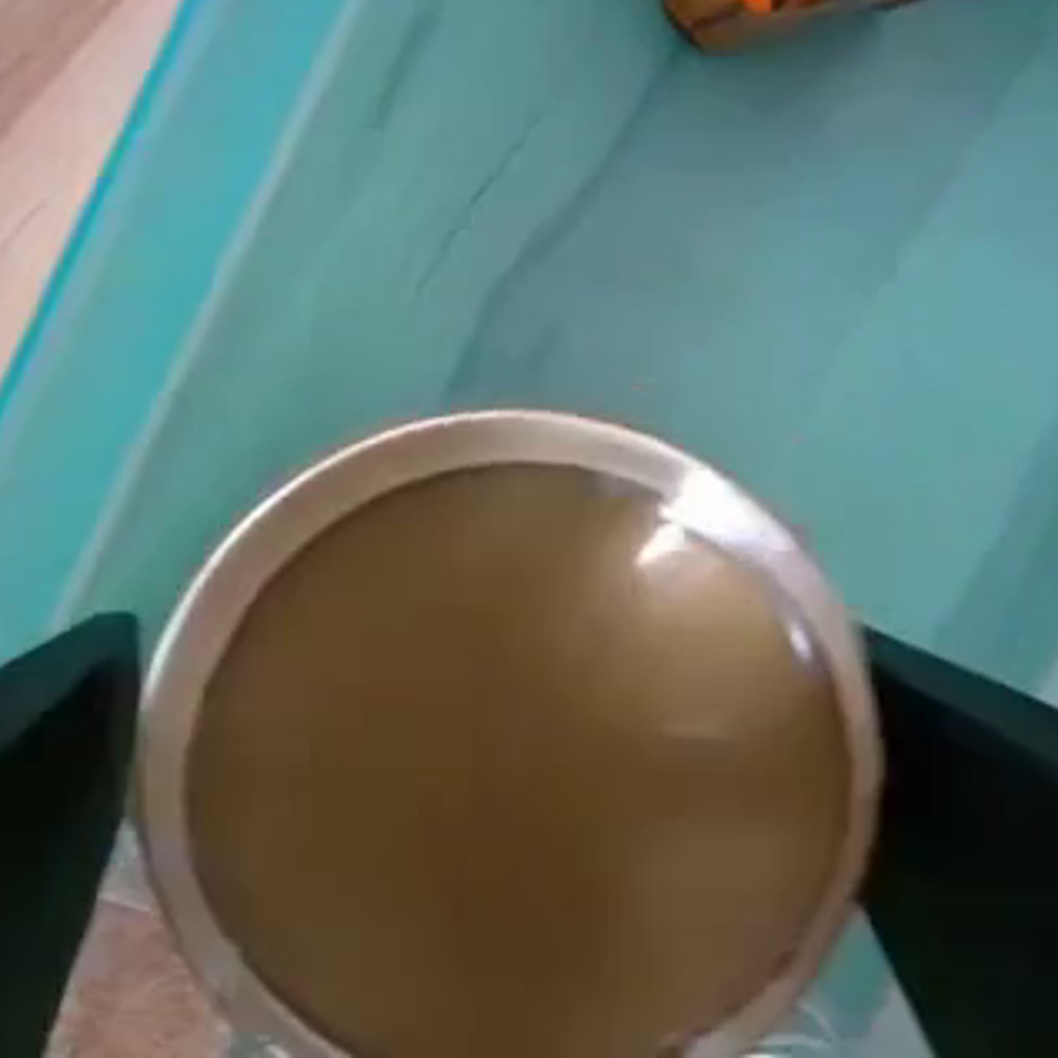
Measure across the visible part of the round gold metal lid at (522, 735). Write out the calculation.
Physical size: about 5.7 cm
Edge pixels: (148, 735), (872, 735)
Size in pixels = 872 - 148 = 724 px
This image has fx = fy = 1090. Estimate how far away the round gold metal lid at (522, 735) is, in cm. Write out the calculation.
Distance = focal length * physical size / size in pixels = 1090 * 5.7 / 724 = 8.6 cm
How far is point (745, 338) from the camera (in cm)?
19.4
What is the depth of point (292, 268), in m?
0.192
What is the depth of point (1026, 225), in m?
0.193
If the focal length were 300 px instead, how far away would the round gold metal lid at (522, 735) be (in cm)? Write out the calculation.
Distance = focal length * physical size / size in pixels = 300 * 5.7 / 724 = 2.4 cm
